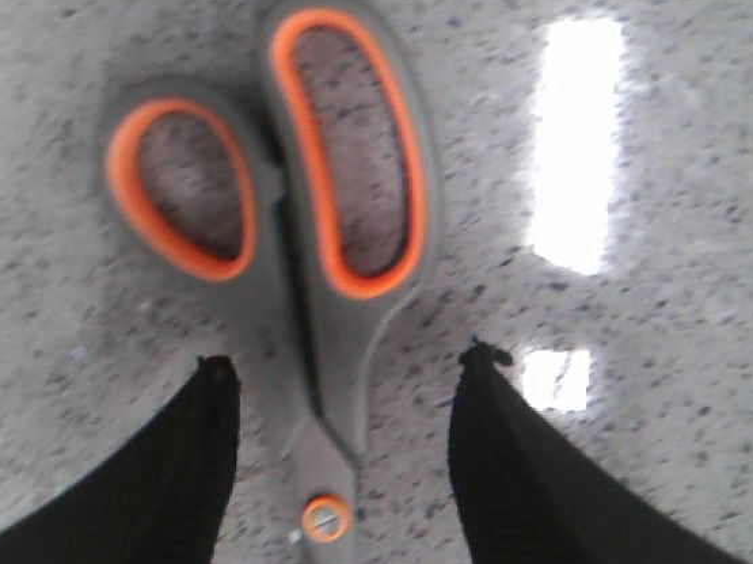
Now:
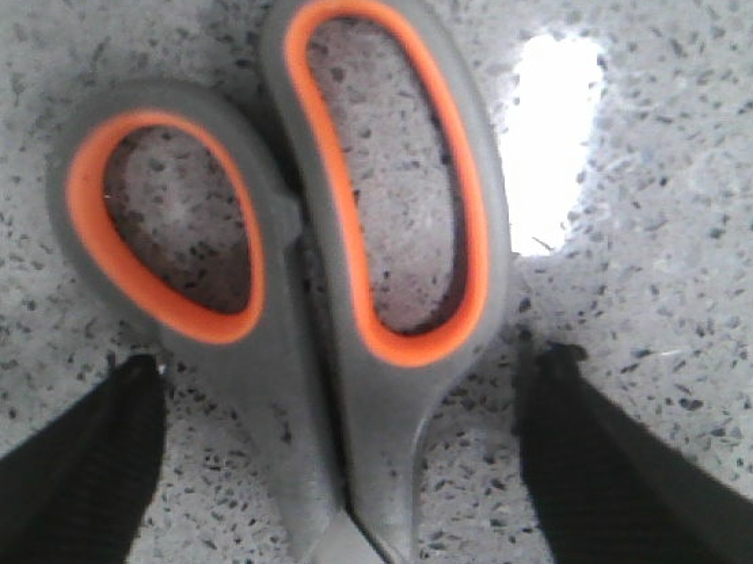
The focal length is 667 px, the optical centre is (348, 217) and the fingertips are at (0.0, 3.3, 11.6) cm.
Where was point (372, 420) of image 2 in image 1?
[335, 342]
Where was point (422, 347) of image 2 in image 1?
[373, 283]
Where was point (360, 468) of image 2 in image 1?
[326, 380]
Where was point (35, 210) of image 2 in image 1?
[86, 180]
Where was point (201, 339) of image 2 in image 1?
[206, 278]
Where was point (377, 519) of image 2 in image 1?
[338, 420]
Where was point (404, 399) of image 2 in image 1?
[360, 323]
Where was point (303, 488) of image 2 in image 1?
[281, 396]
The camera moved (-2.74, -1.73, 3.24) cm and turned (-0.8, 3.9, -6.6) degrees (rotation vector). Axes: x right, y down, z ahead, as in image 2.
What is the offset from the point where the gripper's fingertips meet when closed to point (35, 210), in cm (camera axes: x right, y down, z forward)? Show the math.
In image 1: (86, 180)
Lens distortion: small
Corrected for the turn = (86, 180) rotated by (0.8, -3.9, 6.6) degrees = (39, 136)
Shift in y = 136 - 210 = -74 px
Pixels from centre = 136 - 217 = -81 px
Depth = (focal length × move down - pixels from centre × move ahead) / shift = (667 × (-1.73) - (-81) × 3.24) / (-74) = (-1153.91 - (-262.44)) / (-74) = -891.47 / (-74) = 12.0 cm
Right of the camera = (x - centre x) × depth / focal length = (35 - 348) × 12.0 / 667 = -5.6 cm
Down from the camera = (y - centre y) × depth / focal length = (210 - 217) × 12.0 / 667 = -0.1 cm
Offset = (right, down, depth) - fingertips = (-5.6, -0.1, 12.0) - (0.0, 3.3, 11.6) = (-5.6, -3.4, 0.4) cm
Between the fingers? no
